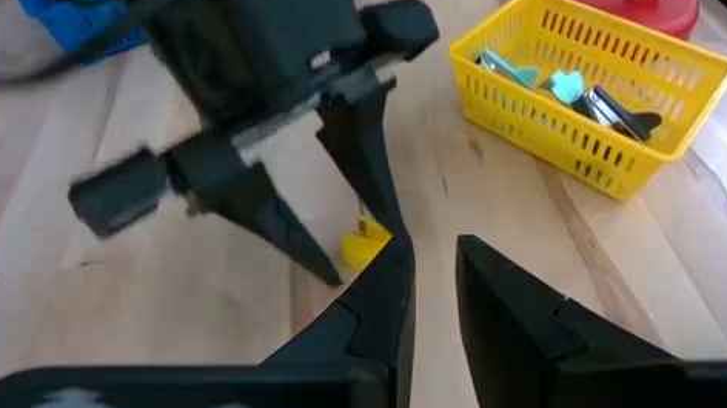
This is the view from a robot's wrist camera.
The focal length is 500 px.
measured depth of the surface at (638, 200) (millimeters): 301
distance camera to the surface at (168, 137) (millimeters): 361
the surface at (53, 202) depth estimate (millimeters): 330
